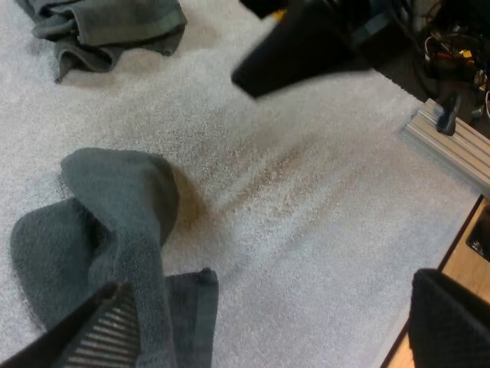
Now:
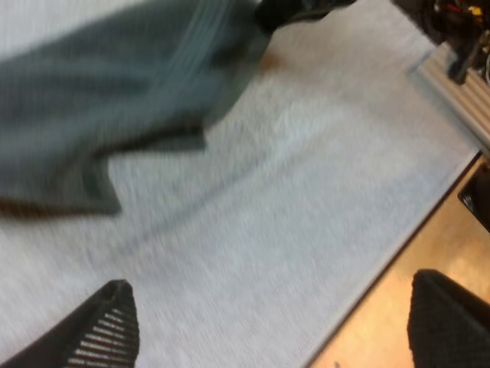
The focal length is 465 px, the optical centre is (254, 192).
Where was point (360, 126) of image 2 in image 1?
[360, 191]
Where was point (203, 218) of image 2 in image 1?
[221, 303]
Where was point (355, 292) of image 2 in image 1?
[378, 355]
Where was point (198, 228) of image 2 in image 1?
[218, 314]
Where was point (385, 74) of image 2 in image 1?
[376, 137]
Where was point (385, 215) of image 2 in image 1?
[396, 273]
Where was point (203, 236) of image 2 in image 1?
[223, 321]
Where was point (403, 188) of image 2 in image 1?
[410, 244]
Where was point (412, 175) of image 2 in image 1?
[417, 229]
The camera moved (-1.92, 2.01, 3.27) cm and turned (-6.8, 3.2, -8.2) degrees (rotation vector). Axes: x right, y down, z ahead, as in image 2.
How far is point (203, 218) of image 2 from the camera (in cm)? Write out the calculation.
In image 1: (221, 303)
Lens distortion: small
With the camera's turn undone = (221, 303) rotated by (6.8, -3.2, 8.2) degrees = (184, 239)
Parallax in y = 239 - 218 = 21 px
Pixels from centre = 239 - 192 = 47 px
Depth = (focal length × move down - pixels from centre × move ahead) / parallax = (465 × 2.01 - 47 × 3.27) / 21 = (934.65 - 153.69) / 21 = 780.96 / 21 = 37.2 cm
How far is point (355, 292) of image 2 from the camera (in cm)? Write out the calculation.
In image 1: (378, 355)
Lens distortion: small
With the camera's turn undone = (378, 355) rotated by (6.8, -3.2, 8.2) degrees = (327, 307)
Parallax in x = 327 - 355 = -28 px
Pixels from centre = 327 - 254 = 73 px
Depth = (focal length × move right - pixels from centre × move ahead) / parallax = (465 × (-1.92) - 73 × 3.27) / (-28) = (-892.8 - 238.71) / (-28) = -1131.51 / (-28) = 40.4 cm
